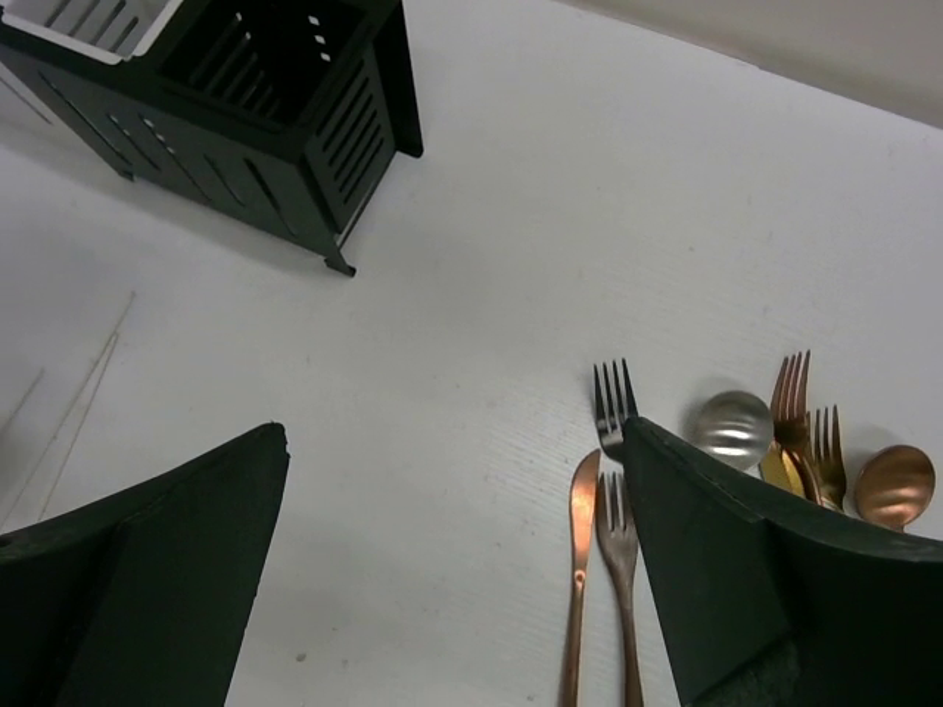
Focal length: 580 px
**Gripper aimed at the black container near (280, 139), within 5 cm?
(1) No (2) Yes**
1

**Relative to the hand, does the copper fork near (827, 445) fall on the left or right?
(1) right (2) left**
1

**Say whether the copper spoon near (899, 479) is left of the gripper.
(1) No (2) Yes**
1

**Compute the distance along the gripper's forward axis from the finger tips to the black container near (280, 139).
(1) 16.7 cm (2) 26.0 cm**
1

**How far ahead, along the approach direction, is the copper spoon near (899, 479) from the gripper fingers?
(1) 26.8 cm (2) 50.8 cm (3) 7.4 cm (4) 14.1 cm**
3

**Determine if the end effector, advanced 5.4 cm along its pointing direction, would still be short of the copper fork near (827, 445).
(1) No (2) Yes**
2

